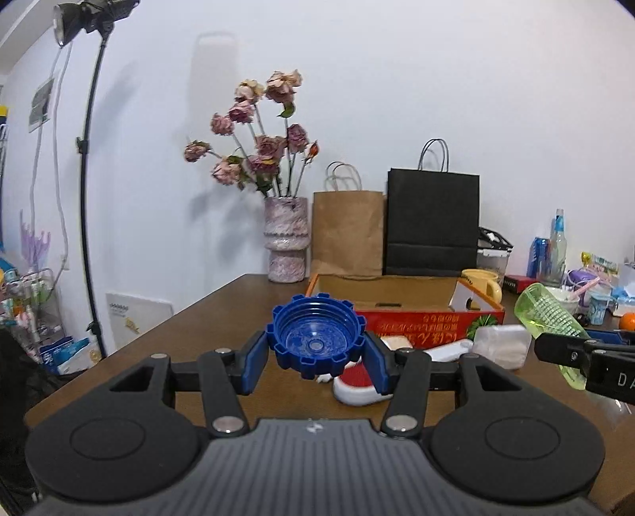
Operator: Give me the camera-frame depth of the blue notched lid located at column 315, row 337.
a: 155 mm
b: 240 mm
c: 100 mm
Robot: a
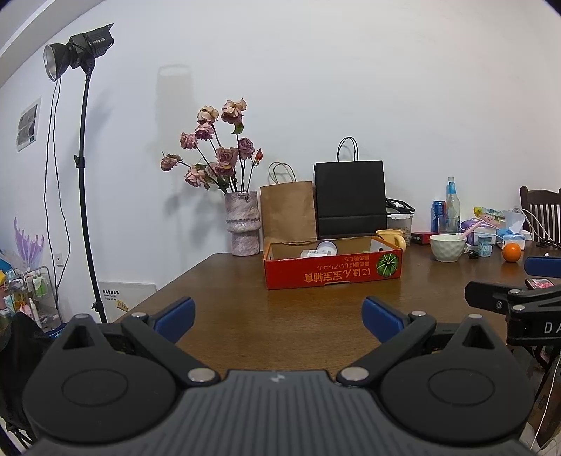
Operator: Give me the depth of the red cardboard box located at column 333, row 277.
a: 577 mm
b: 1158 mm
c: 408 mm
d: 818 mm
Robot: a
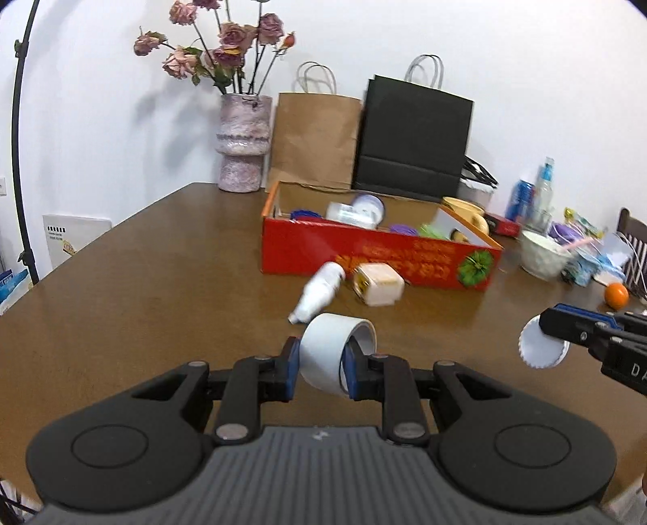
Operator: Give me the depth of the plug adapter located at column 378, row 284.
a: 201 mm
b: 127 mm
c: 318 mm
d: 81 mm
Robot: c
